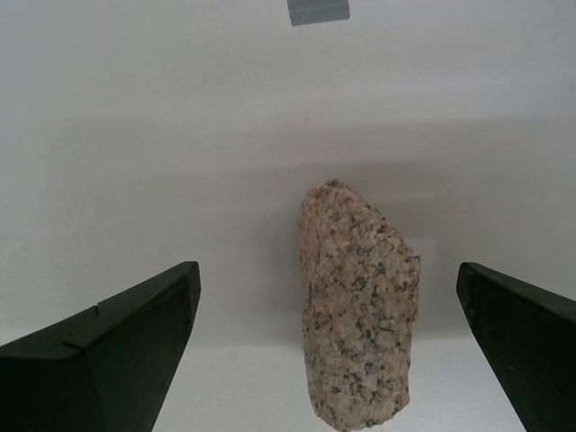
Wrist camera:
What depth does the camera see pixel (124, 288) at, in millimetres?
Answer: 129mm
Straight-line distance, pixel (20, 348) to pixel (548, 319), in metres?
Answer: 0.098m
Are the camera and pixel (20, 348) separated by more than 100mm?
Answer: no
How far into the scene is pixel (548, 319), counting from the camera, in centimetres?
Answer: 7.2cm
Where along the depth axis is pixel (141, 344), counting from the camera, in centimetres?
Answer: 7.5cm
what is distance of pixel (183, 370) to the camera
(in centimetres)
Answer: 13.5cm
